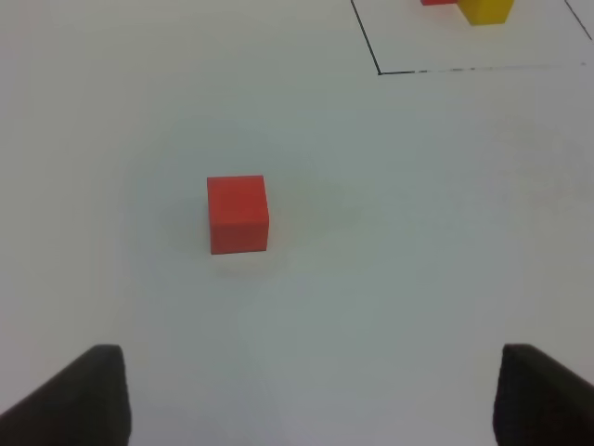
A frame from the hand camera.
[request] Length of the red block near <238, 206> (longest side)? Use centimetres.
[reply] 5.3 cm
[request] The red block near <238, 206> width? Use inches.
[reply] 1.4 in
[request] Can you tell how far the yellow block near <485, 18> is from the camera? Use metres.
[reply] 0.558 m
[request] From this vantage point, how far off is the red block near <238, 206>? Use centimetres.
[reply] 35.6 cm
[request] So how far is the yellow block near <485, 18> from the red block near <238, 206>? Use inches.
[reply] 14.0 in
